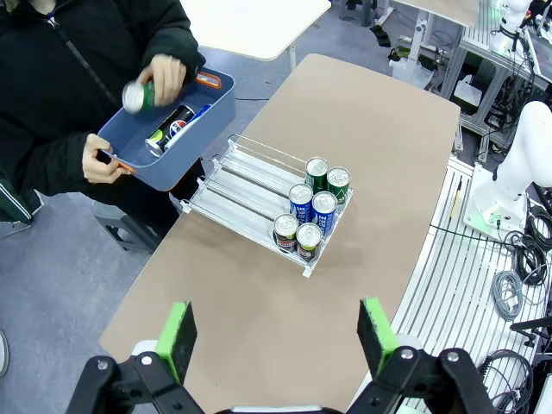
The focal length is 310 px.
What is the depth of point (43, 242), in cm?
181.0
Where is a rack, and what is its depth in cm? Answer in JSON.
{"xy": [242, 194], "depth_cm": 81.7}
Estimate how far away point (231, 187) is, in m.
0.829
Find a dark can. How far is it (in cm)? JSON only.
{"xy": [309, 233], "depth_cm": 62.3}
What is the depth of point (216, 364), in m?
0.631
